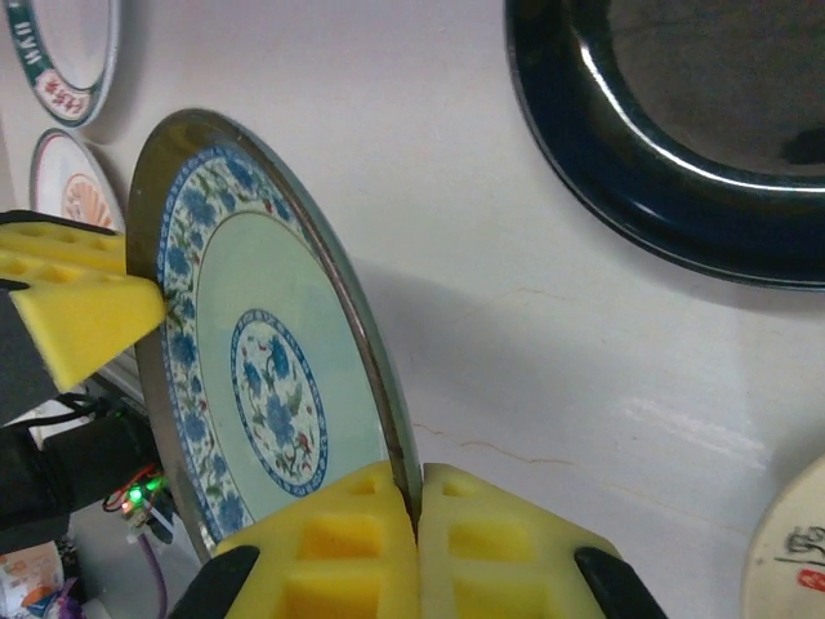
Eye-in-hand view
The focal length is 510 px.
**What is the forward (approach-axis) distance from the jaw tips to the teal-patterned plate @ x=273, y=392?**
48mm

**Estimate how far the glossy black plate @ x=674, y=110 sits to the left or right of the gripper tips.**
68mm to the right

**Project the fingertip-to-orange design @ x=84, y=205 vector onto the approach axis: how long is it?**
316mm

**Tell me whether the jaws would still fall short of the glossy black plate @ x=674, y=110 once pushed 30mm along their axis. (yes/no)**
yes

**Identify whether the orange design @ x=84, y=205 is left or right of the gripper in the image.**
left

**Relative to my gripper, is the teal-patterned plate @ x=273, y=392 on the left or the right?**
left

